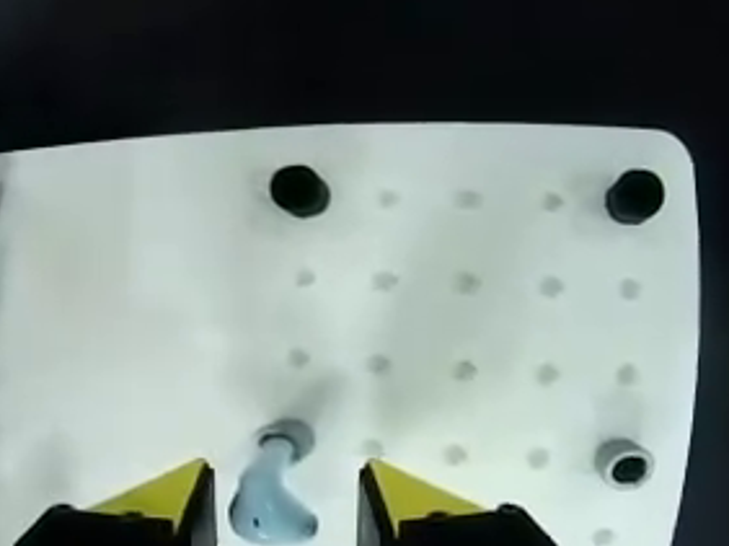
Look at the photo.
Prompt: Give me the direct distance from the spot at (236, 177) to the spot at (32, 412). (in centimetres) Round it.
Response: 10 cm

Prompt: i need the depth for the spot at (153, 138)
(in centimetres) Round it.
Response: 15 cm

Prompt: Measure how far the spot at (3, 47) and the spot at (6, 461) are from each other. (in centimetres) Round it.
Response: 16 cm

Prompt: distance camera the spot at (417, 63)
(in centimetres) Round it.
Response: 14 cm

